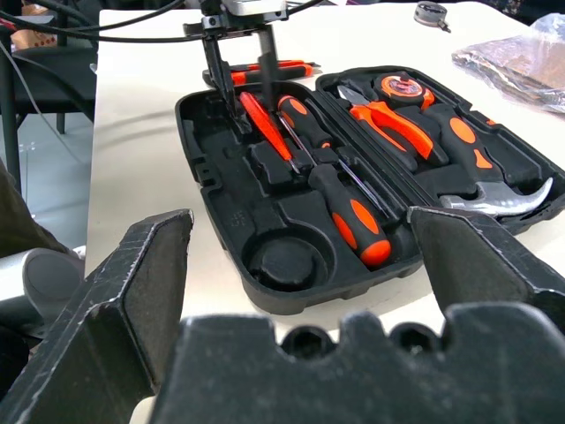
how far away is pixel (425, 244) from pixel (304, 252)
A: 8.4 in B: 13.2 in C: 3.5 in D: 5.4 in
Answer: D
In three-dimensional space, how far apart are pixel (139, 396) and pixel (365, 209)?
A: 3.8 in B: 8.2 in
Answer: B
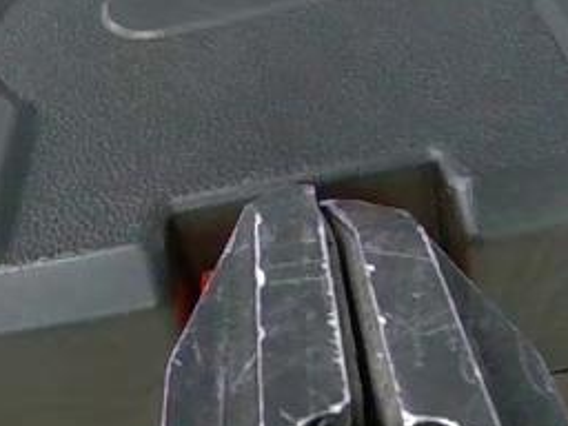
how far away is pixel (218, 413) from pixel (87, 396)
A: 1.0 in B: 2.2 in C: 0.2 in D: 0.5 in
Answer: B
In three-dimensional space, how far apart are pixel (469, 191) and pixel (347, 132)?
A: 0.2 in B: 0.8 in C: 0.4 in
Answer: B
